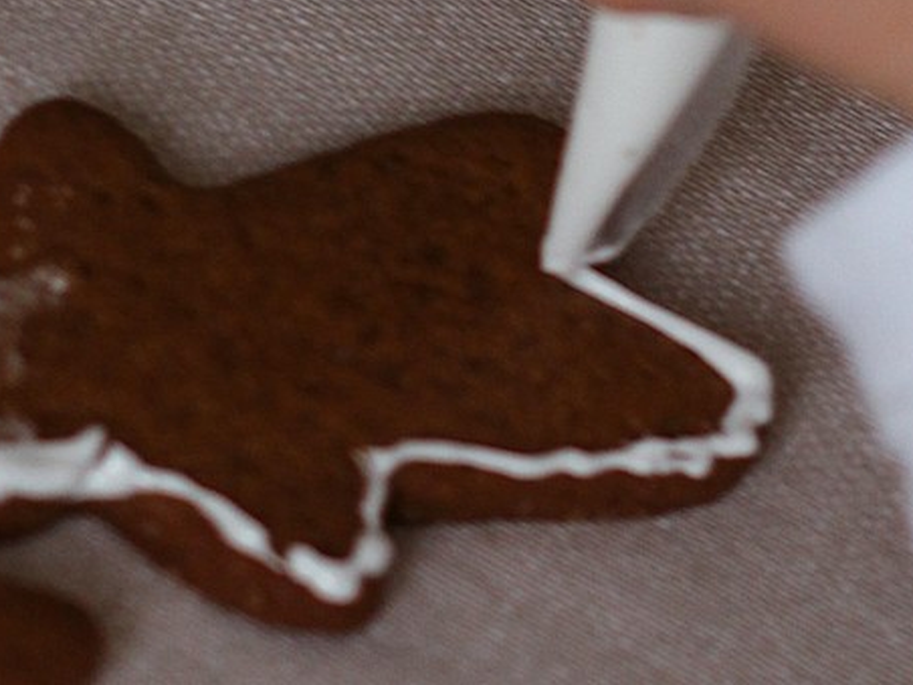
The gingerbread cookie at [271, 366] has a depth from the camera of thirteen inches.
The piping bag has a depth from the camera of thirteen inches.
